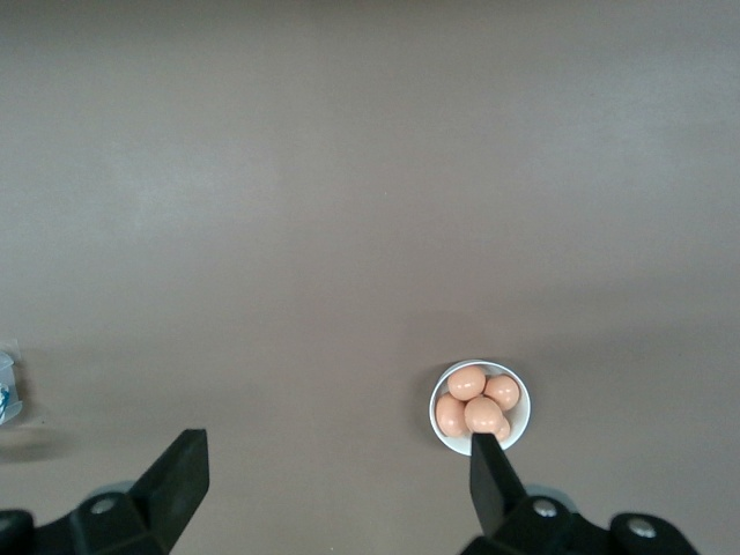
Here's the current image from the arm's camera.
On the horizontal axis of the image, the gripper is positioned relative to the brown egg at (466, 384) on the left.
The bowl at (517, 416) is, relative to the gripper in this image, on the right.
